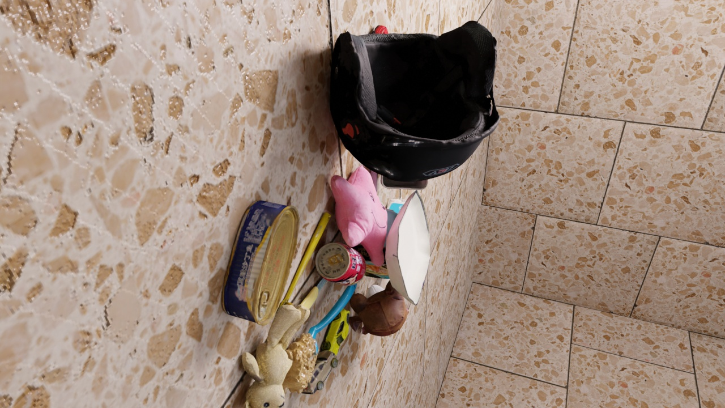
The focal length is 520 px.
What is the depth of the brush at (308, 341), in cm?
87.7
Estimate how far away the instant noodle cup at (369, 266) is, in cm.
102.8
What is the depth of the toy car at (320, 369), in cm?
90.2
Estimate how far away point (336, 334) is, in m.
0.972
